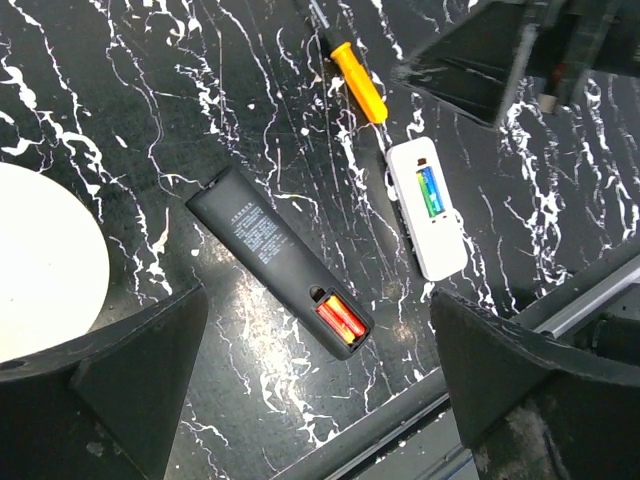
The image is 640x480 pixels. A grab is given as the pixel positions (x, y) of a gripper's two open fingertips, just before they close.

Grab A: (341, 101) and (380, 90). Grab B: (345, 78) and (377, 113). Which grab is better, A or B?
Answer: A

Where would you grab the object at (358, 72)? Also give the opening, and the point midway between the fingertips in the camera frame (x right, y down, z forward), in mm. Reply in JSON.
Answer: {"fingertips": [[340, 103], [373, 75]], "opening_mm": 46, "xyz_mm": [32, -139, 349]}

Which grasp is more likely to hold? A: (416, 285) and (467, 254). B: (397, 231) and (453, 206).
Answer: B

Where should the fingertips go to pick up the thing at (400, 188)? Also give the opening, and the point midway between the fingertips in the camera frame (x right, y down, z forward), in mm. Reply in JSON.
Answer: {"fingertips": [[386, 225], [457, 194]], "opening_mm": 90, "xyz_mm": [98, -33, 374]}

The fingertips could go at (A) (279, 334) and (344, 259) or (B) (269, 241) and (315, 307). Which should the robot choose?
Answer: A

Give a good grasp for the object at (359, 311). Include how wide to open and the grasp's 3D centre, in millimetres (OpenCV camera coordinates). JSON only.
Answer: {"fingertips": [[257, 298], [314, 239]], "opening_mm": 69, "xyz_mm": [-29, 20, 321]}

